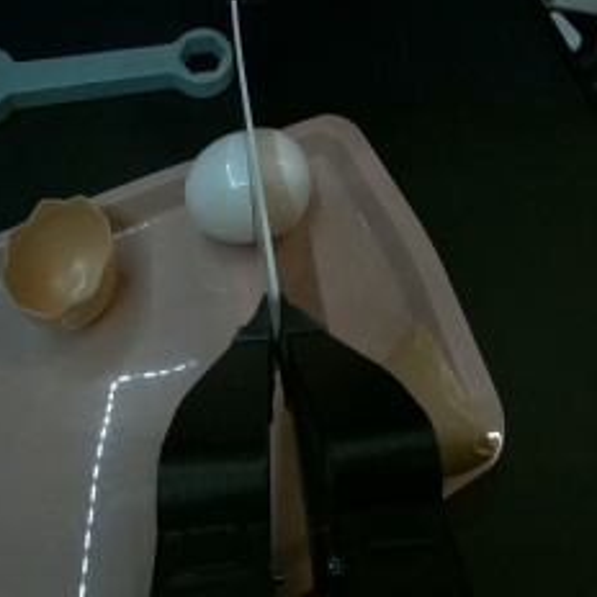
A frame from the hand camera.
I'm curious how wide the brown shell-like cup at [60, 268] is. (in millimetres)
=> 42 mm
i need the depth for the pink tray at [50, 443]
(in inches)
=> 6.2 in
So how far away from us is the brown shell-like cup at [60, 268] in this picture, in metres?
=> 0.175 m
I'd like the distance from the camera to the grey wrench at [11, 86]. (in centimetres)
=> 21.0 cm
